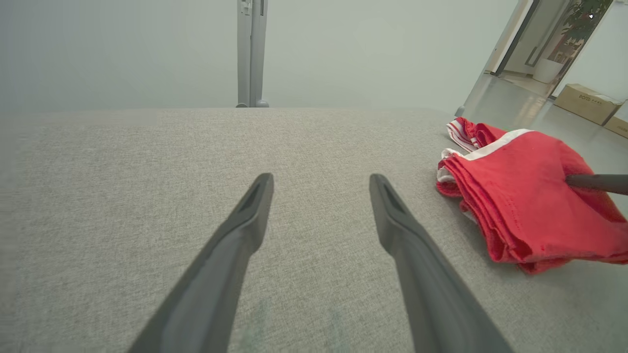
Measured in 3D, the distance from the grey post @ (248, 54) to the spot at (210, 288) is 677 mm.
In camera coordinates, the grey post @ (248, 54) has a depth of 631 mm.
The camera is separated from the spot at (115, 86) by 538 mm.
